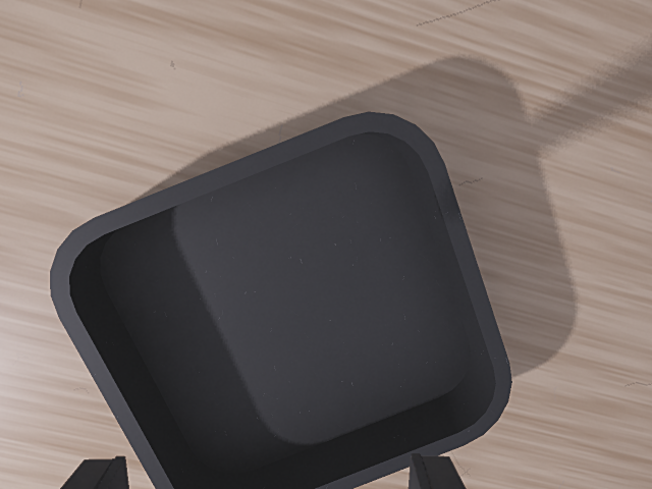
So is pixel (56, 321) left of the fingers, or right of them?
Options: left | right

left

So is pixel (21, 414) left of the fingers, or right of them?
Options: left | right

left

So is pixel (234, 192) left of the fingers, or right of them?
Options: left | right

left

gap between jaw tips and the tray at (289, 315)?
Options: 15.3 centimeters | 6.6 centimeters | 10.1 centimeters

10.1 centimeters

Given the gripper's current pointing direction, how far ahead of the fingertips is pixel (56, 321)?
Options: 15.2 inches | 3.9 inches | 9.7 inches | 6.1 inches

3.9 inches

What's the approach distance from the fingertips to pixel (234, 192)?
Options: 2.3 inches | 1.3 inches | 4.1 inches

4.1 inches

